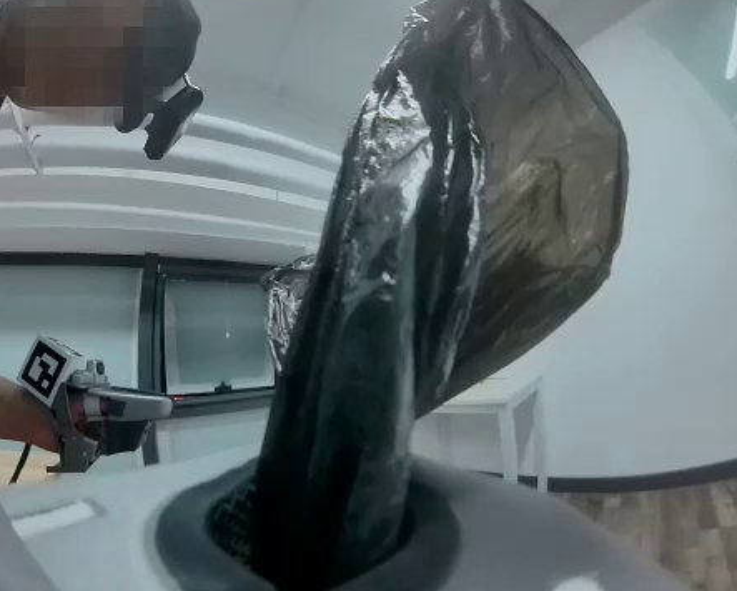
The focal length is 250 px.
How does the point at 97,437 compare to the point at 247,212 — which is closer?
the point at 97,437

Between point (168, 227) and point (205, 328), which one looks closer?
point (168, 227)

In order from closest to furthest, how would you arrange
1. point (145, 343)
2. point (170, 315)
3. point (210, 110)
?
point (145, 343)
point (170, 315)
point (210, 110)

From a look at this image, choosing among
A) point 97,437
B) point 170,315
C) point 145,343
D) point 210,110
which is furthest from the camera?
point 210,110

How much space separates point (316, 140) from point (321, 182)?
37.65 inches

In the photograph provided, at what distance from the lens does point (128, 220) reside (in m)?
0.956

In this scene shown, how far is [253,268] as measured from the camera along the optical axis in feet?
5.408

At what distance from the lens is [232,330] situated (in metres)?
1.566

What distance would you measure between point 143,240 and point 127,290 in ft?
1.117

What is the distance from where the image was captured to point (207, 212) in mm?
1293

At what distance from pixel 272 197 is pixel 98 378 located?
144.6 centimetres

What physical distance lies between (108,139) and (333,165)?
1166 millimetres

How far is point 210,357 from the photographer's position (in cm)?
143.2

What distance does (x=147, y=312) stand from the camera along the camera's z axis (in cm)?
107.6

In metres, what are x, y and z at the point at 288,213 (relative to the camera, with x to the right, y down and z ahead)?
(-0.517, -0.552, 1.578)

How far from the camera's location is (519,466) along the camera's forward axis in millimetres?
1396

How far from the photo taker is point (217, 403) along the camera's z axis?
3.904ft

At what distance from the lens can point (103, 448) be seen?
0.547 feet

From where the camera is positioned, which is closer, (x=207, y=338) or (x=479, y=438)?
(x=207, y=338)

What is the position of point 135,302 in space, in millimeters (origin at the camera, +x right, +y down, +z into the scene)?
(-1380, 20, 1109)

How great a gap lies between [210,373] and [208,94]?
2.148 meters

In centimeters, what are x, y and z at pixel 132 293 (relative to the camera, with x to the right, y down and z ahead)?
(-140.9, -3.2, 110.8)

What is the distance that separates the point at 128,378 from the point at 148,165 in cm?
117.1
